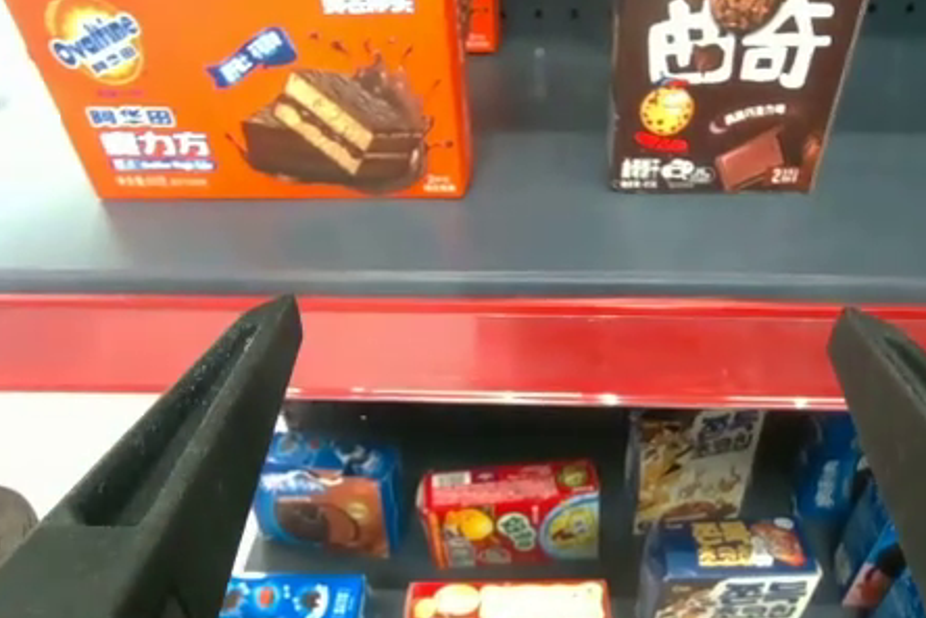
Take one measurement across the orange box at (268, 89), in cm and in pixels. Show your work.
Actual size ≈ 17.7 cm
Edges: (51, 89), (464, 89)
Size in the image = 464 - 51 = 413 px
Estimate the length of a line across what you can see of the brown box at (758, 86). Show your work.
Actual size ≈ 9.1 cm
Edges: (614, 86), (839, 86)
Size in the image = 839 - 614 = 225 px
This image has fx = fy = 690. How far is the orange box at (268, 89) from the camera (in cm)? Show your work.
Depth = focal length × actual size / size in the image = 690 × 17.7 / 413 = 29.6 cm
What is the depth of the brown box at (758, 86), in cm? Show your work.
Depth = focal length × actual size / size in the image = 690 × 9.1 / 225 = 27.9 cm
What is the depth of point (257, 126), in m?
0.29
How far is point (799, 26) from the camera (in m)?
0.26
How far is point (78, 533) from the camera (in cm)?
7.5
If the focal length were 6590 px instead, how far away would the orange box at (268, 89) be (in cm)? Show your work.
Depth = focal length × actual size / size in the image = 6590 × 17.7 / 413 = 282.4 cm
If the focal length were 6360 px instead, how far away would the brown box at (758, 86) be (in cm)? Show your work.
Depth = focal length × actual size / size in the image = 6360 × 9.1 / 225 = 257.2 cm
